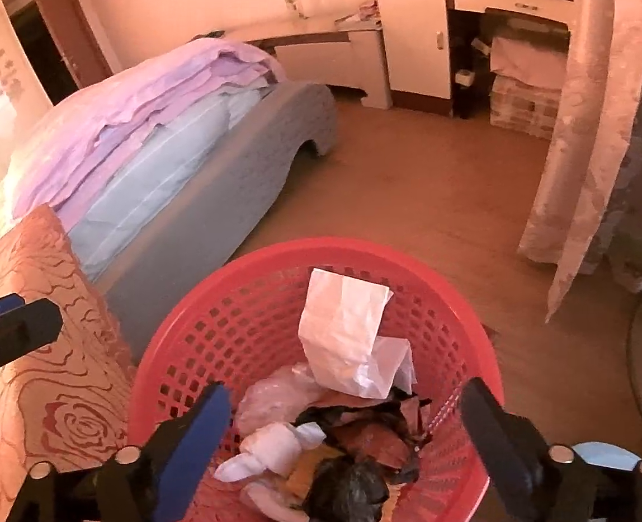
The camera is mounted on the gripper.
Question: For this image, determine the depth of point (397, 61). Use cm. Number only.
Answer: 123.6

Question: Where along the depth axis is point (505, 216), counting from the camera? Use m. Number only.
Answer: 0.884

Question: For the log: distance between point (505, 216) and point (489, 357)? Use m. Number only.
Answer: 0.886

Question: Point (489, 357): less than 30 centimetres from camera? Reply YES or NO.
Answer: YES

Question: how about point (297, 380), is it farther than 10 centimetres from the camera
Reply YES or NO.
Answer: YES

